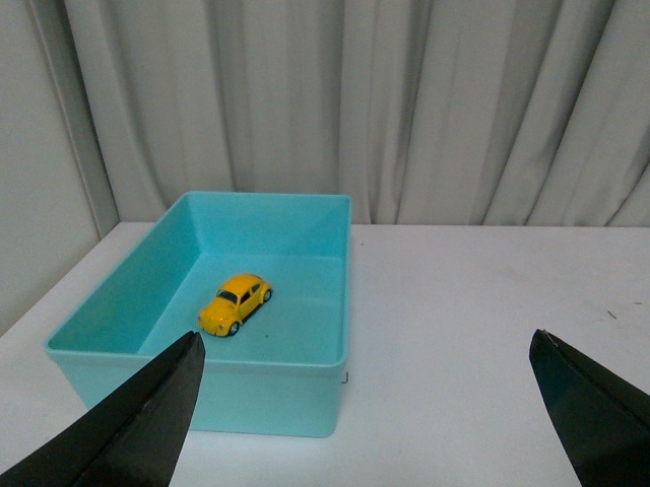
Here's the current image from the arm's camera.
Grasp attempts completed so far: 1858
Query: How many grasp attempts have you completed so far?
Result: I have completed 1858 grasp attempts so far.
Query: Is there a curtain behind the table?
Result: Yes, a pale curtain hangs behind the table.
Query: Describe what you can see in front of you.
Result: A small yellow toy car sits inside an open turquoise bin on a white table, with pale curtains behind it and two dark gripper fingers at the bottom edges.
Query: What is the depth value of the yellow beetle toy @ (234, 302)? (Unit: m)
Result: 0.45 meters.
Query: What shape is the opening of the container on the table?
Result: The opening of the container is rectangular.
